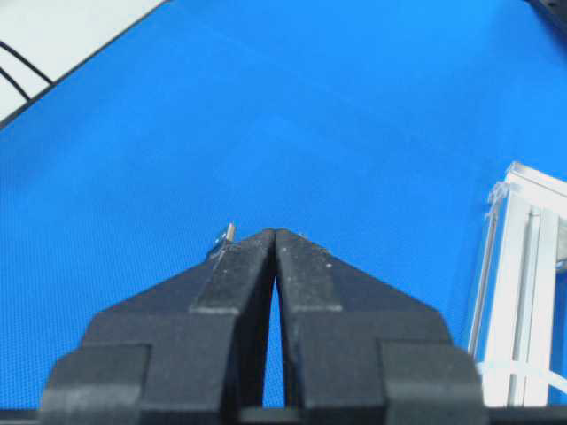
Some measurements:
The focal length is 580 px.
<question>If I drew a straight line from the surface at (176, 19) to the frame bar @ (523, 266), how long would it be?</question>
<answer>Straight line: 10.8 inches.</answer>
<question>Estimate the camera's range to the frame bar @ (523, 266).</question>
<answer>Its depth is about 11.0 inches.</answer>
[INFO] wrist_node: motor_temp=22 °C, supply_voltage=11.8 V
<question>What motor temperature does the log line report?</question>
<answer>22 °C</answer>
<question>Range to the surface at (218, 126)?</question>
<answer>The depth is 13.2 inches.</answer>
<question>Which has the lower depth value, the surface at (550, 245) or the surface at (176, 19)?</question>
<answer>It looks like the surface at (550, 245) is nearer.</answer>
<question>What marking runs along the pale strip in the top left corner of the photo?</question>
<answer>A dark line runs diagonally across it.</answer>
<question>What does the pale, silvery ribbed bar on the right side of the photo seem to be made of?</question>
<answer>Metal, probably aluminium</answer>
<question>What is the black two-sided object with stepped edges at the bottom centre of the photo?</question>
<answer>The gripper's fingers</answer>
